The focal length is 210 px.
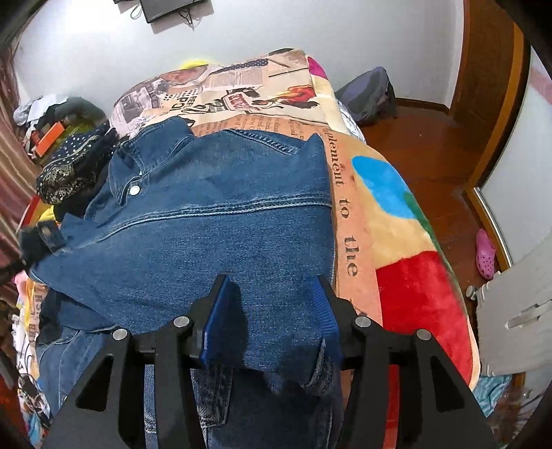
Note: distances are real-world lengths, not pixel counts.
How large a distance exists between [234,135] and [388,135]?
1284 millimetres

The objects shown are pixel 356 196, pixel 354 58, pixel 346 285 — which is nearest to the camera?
pixel 346 285

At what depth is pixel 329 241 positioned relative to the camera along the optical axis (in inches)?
5.64

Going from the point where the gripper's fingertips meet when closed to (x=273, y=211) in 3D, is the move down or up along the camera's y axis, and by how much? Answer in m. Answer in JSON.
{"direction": "up", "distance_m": 0.049}

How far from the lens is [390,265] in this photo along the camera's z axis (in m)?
0.149

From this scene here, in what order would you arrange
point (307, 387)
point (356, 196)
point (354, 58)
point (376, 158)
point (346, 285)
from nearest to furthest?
point (307, 387)
point (346, 285)
point (356, 196)
point (376, 158)
point (354, 58)

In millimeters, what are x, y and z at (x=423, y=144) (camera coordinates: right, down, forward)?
(1009, -549, 1043)

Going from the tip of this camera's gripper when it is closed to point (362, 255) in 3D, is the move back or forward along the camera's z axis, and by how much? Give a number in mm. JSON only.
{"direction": "forward", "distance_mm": 30}

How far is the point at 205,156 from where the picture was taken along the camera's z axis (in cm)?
23.4

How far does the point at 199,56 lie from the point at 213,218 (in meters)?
1.470

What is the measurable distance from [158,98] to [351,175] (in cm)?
65.9

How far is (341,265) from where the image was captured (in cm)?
15.7

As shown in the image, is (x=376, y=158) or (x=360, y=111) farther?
(x=360, y=111)

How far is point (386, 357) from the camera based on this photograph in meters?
0.054

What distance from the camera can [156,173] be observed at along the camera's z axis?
259 millimetres

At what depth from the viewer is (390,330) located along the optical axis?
0.117 metres

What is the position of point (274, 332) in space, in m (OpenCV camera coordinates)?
(0.002, 0.056, 0.106)

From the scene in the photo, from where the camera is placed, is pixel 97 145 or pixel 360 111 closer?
pixel 97 145

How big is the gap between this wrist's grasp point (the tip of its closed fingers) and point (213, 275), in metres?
0.037

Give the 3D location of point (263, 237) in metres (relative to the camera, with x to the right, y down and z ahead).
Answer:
(-0.004, 0.006, 0.140)

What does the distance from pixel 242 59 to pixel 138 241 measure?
4.776ft

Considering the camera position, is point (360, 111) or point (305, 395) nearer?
point (305, 395)

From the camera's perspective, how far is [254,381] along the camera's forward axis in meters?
0.098

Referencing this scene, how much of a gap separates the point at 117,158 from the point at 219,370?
0.363m

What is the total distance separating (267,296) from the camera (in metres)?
0.118

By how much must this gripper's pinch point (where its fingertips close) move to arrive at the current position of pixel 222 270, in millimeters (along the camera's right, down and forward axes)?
(-30, -10, 1)

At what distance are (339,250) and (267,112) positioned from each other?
0.280 metres
